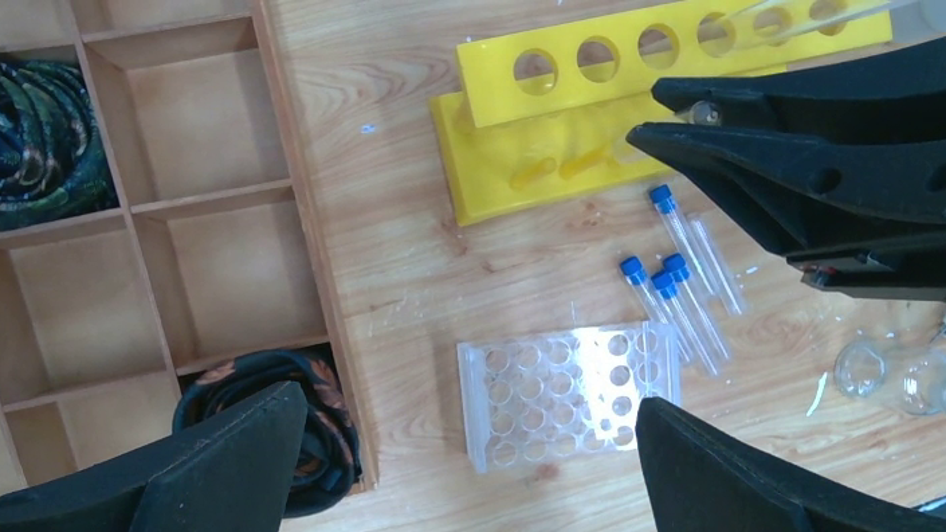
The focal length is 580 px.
fingertip advance needed to reach the wooden divided box seen at (59, 316) = 13 centimeters
gripper lateral delta to the wooden divided box seen at (59, 316) = left by 24 centimeters
